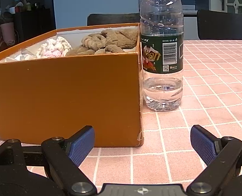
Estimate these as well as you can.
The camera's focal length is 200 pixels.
<question>What depth does the camera see the point at (42, 120) at (inches)?</question>
<answer>approximately 8.3 inches</answer>
<question>In this picture, how far from the camera is the box at (65, 100) (inches)?</question>
<answer>approximately 7.7 inches</answer>
<question>What's the camera's distance to the point at (108, 100) (inches)?</question>
<answer>approximately 7.5 inches</answer>
<question>distance from camera to the point at (148, 170) (inches)?</question>
<answer>approximately 7.3 inches</answer>
<question>Say the depth of the point at (92, 60). (in inches)</question>
<answer>approximately 6.8 inches</answer>
<question>Measure the straight-line distance from the point at (42, 120) to the box at (65, 100). (in inches)</question>
<answer>approximately 1.7 inches</answer>
